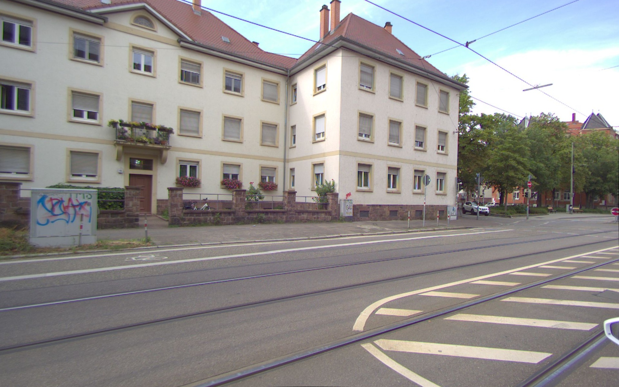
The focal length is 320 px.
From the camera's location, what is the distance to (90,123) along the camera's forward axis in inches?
660

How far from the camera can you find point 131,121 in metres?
16.9

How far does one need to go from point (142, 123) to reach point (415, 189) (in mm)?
18049

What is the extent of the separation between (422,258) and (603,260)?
16.8 ft

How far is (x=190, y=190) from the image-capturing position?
64.8 ft

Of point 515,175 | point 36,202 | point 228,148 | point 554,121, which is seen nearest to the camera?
point 36,202

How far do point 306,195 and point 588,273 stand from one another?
1588cm

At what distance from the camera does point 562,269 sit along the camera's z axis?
7.21 meters

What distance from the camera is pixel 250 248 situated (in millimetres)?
8852

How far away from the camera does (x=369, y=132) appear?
66.5 ft

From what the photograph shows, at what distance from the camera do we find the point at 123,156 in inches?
694

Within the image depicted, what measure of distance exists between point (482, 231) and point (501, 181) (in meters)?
29.3

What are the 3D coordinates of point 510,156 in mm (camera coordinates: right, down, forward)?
(24694, -4726, 39460)

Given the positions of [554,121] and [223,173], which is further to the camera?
[554,121]

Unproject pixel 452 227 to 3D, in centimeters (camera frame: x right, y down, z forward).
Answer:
(803, 176, 1812)

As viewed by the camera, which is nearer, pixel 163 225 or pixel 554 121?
pixel 163 225

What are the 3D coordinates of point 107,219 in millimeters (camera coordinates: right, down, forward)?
(-7835, 869, 12177)

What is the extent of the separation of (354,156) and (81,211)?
1422 cm

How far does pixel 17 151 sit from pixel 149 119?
20.1ft

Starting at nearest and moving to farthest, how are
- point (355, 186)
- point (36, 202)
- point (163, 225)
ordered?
point (36, 202)
point (163, 225)
point (355, 186)

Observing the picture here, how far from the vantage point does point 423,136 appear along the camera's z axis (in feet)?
76.3

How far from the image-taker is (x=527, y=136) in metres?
47.2

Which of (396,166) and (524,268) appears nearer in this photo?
(524,268)
